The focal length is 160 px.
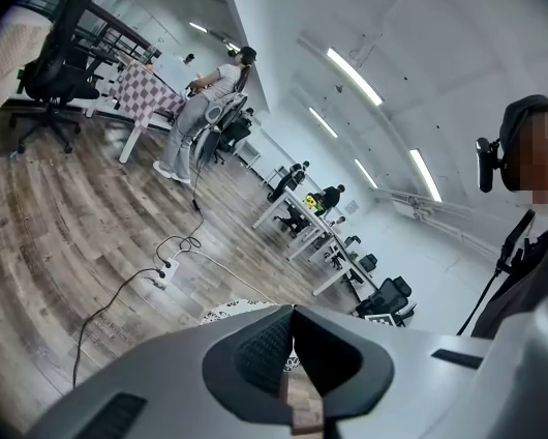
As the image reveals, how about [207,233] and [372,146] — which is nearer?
[207,233]

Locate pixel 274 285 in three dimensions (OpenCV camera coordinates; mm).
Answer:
(-3, 698, 1585)

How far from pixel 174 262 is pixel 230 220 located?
1097 millimetres

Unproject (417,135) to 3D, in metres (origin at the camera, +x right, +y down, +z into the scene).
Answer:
(2.946, -1.849, 2.311)

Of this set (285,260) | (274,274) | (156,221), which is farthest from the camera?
(285,260)

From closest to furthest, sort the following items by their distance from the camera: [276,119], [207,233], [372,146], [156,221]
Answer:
[156,221] < [207,233] < [372,146] < [276,119]

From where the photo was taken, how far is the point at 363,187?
476.9 cm

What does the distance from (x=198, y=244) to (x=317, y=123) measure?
5.240m

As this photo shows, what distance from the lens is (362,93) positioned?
2.588 meters

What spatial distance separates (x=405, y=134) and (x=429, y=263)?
9.770 ft

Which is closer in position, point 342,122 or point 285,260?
point 285,260

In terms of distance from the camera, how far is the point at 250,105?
4673 millimetres

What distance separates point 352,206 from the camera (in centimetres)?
492.6

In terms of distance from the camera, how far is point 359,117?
3511 millimetres

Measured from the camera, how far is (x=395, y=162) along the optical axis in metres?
3.542

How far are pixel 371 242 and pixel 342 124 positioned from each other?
393.1cm

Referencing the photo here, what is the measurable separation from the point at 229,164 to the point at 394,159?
14.974ft

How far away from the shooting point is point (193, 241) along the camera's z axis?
1.218m

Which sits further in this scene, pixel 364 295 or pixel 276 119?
pixel 276 119

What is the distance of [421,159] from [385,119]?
4.496 ft

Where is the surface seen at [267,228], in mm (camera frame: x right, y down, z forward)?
(-118, 152, 2723)

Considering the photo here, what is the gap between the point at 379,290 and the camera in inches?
71.07

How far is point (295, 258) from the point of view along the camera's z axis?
2.617 metres
